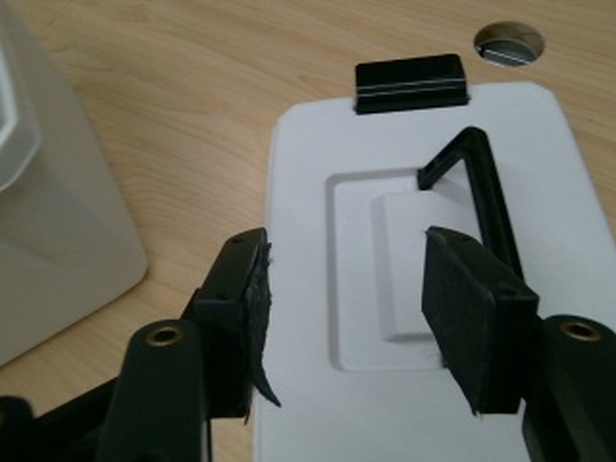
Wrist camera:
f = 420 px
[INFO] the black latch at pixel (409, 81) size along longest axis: 0.063 metres.
